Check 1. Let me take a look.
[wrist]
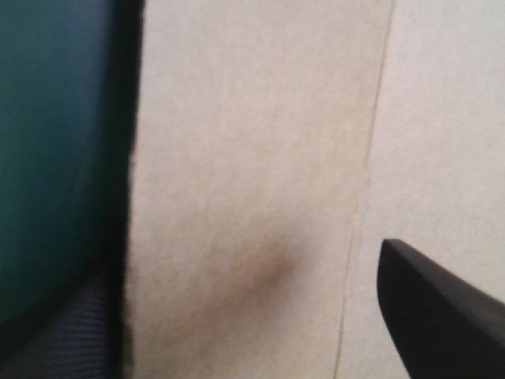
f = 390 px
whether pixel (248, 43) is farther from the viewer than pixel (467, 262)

No

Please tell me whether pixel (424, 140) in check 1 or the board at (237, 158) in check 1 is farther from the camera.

Pixel (424, 140) in check 1 sits farther back.

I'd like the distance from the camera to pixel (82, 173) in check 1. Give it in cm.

Somewhere near 11.2cm.

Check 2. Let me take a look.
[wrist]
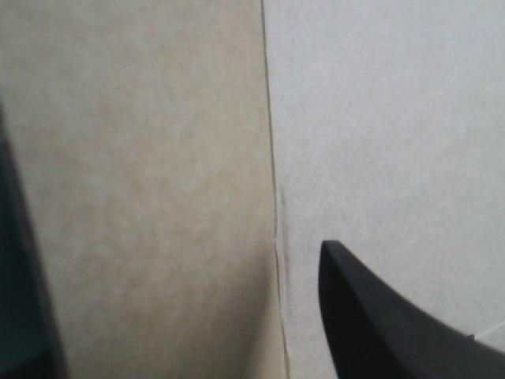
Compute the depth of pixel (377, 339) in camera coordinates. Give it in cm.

Somewhere near 7.1cm.

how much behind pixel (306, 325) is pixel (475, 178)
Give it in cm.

My estimate is 2.9cm.

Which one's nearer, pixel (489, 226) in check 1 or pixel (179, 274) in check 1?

Pixel (179, 274) in check 1, I think.

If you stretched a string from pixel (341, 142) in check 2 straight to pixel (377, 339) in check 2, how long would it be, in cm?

About 9.2cm, straight-line.

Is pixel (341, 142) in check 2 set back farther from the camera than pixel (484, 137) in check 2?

No

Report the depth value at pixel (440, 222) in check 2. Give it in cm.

That's 18.7cm.

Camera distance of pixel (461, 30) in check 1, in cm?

It's 16.5cm away.

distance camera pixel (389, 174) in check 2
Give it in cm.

Roughly 16.7cm.

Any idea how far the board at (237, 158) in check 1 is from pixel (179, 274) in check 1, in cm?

Somewhere around 3.9cm.

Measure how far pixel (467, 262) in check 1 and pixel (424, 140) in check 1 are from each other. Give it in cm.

Estimated: 7.5cm.

